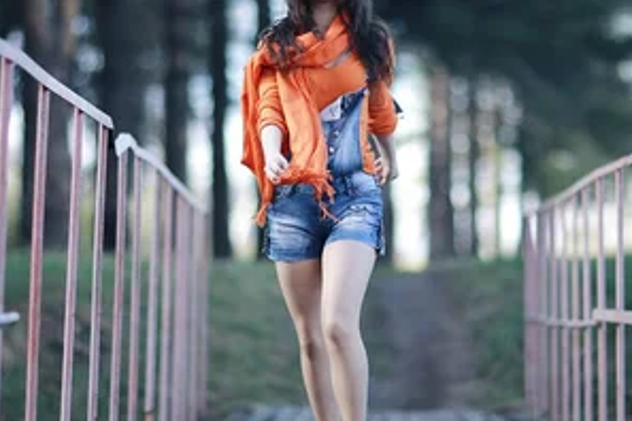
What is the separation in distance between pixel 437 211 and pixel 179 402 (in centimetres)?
1709

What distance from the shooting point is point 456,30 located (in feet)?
55.8

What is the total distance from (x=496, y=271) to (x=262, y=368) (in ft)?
15.3

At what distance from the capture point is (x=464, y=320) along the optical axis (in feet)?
41.5

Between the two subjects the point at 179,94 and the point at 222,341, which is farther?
the point at 179,94

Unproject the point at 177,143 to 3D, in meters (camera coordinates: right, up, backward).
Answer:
(-1.88, 0.91, -16.50)

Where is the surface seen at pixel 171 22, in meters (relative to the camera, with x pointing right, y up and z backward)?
(-2.04, 2.65, -17.05)

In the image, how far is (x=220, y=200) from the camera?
16492 millimetres

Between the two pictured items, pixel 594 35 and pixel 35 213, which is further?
pixel 594 35

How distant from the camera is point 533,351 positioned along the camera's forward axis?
800 centimetres

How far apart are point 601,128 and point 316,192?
17498 mm

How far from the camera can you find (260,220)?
415 centimetres

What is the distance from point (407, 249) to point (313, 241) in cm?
2581

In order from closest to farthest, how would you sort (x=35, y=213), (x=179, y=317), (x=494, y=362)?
(x=35, y=213) → (x=179, y=317) → (x=494, y=362)

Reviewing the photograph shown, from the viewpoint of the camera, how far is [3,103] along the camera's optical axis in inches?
131

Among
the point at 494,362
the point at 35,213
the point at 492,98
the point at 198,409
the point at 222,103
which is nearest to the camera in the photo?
the point at 35,213

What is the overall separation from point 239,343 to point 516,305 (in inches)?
114

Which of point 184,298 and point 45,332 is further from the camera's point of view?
point 45,332

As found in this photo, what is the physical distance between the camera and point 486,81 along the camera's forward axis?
23.3m

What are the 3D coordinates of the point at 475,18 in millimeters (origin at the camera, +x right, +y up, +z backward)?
(2230, 2691, -16933)

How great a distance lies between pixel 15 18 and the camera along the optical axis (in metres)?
14.1

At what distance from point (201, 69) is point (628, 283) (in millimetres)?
15157

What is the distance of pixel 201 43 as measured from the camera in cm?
2195
